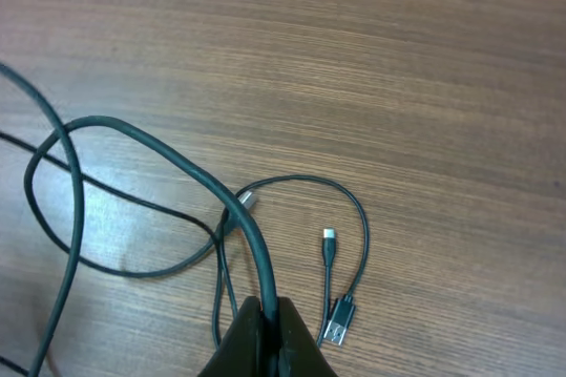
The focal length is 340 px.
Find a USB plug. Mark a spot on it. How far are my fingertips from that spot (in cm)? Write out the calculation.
Where the fingertips would meet: pixel (269, 312), depth ≈ 9.5 cm
USB plug: pixel (343, 307), depth ≈ 24.5 cm
Ahead = object depth - fingertip depth = 24.5 - 9.5 = 15.0 cm
Right of the fingertips ≈ 5.4 cm
Down from the fingertips ≈ 5.2 cm
Total distance = √(ahead² + right² + down²) = √(15.0² + 5.4² + 5.2²) = 16.8 cm
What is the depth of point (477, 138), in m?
0.29
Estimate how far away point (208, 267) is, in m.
0.26
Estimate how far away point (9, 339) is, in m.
0.25
